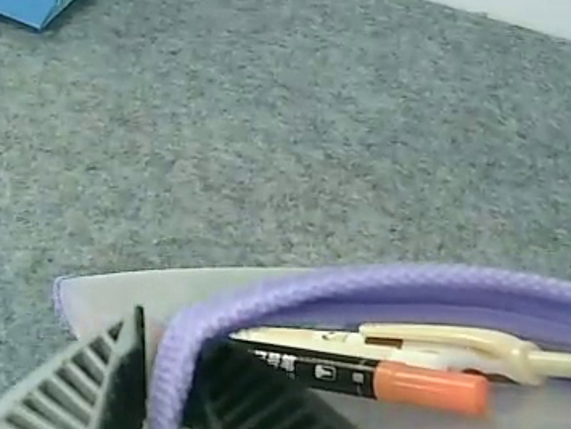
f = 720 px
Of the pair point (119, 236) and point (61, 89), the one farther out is point (61, 89).
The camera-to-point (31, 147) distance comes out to 358mm.
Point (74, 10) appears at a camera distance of 432mm.
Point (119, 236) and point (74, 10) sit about 175mm from each other.
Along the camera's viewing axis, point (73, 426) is 100mm out.
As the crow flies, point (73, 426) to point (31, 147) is 284mm.
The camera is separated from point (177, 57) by 422mm.
